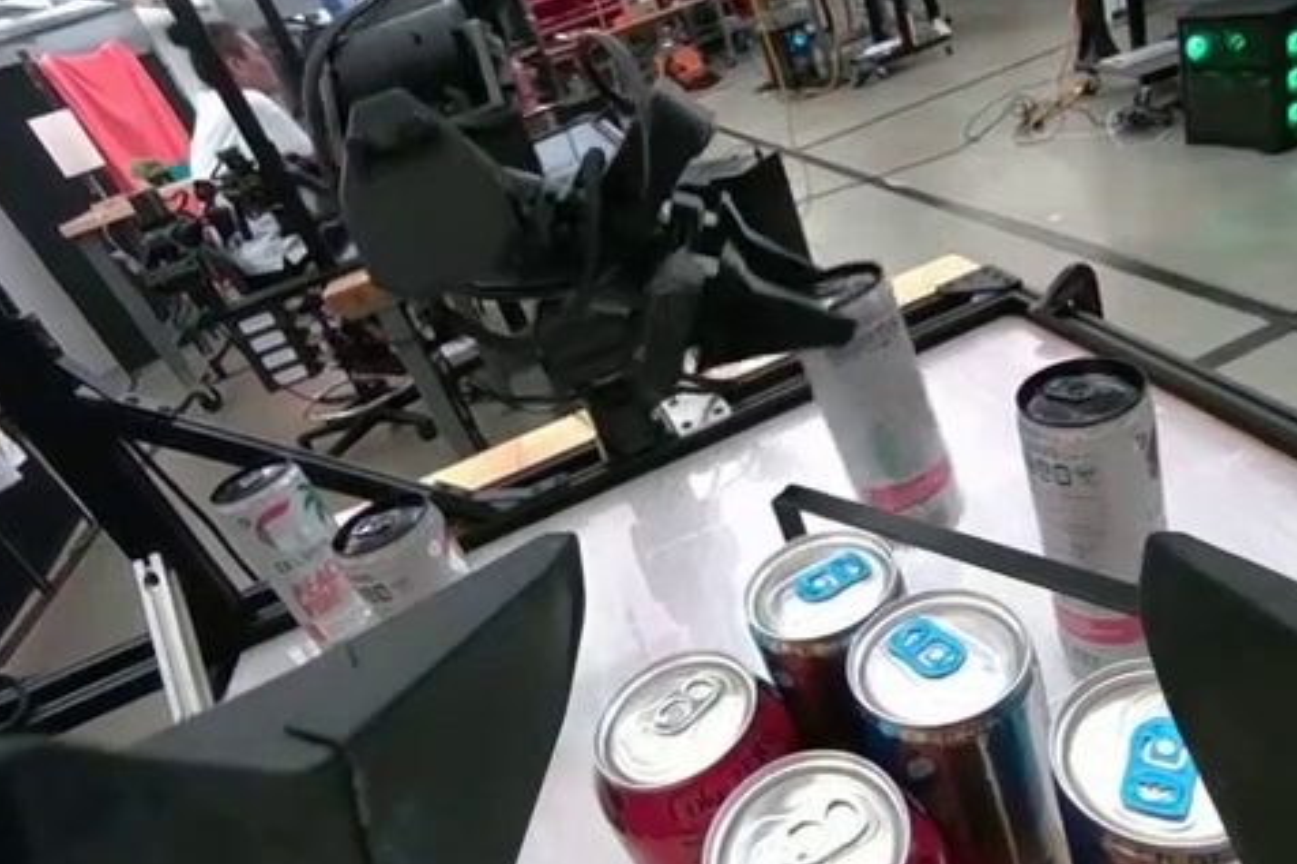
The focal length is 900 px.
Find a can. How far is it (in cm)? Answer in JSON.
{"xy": [881, 388], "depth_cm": 44.5}
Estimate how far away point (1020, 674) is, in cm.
23.3
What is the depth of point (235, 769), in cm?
4.7
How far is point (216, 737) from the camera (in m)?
0.06
